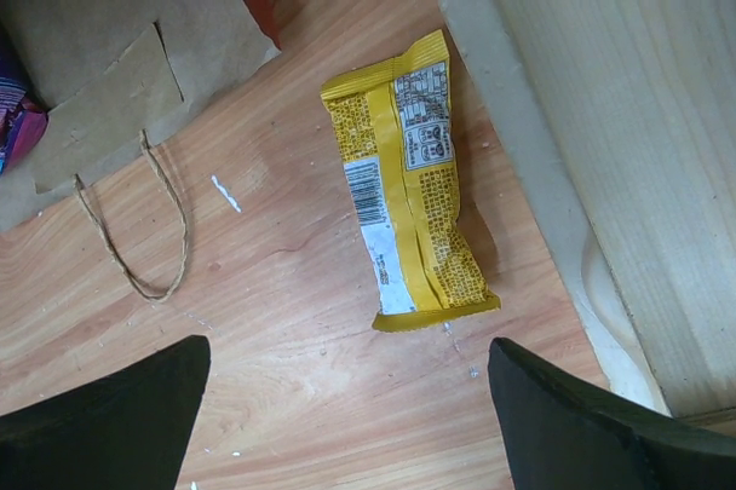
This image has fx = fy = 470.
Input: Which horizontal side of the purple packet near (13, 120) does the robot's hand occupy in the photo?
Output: right
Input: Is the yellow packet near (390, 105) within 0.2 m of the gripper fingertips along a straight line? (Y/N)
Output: Y
